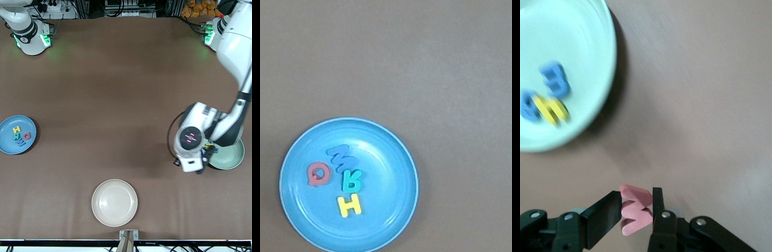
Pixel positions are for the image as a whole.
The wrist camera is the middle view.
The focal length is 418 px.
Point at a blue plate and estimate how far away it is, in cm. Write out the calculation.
Pixel: (378, 223)
Opposite edges: (299, 136), (398, 235)
Size in pixels = sqrt((398 - 299)^2 + (235 - 136)^2) = 140 px
True size: about 20.0 cm
Distance = focal length * true size / size in pixels = 418 * 20.0 / 140 = 59.7 cm
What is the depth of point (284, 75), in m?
0.607
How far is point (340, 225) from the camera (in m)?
0.614
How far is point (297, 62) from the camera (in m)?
0.604
